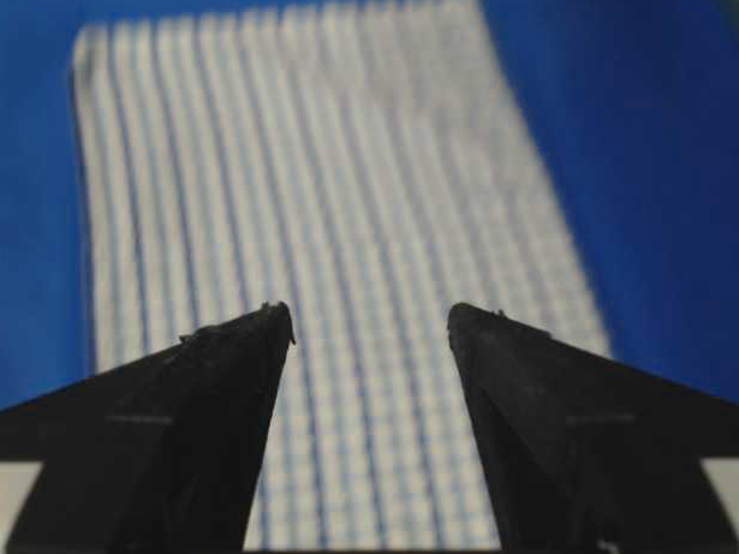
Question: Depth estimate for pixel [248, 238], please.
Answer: Around 441 mm.

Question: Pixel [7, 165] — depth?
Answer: Around 455 mm.

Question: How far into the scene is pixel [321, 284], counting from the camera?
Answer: Around 431 mm.

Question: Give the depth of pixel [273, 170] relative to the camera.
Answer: Around 465 mm.

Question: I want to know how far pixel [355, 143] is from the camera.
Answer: Around 478 mm.

